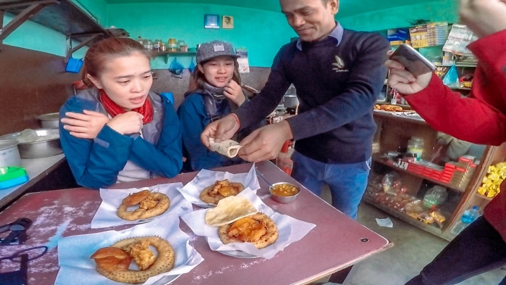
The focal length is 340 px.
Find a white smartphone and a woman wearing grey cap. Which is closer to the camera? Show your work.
White smartphone: at (412, 60), depth ≈ 87.1 cm
Woman wearing grey cap: at (210, 103), depth ≈ 169.3 cm
Depths: 87.1 < 169.3
Answer: white smartphone
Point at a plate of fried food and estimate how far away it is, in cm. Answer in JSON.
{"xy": [246, 226], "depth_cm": 88.9}
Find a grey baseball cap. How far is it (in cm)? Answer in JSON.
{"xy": [215, 51], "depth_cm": 170.5}
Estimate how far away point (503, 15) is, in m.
0.740
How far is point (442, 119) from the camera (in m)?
0.990
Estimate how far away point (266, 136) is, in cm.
109.4
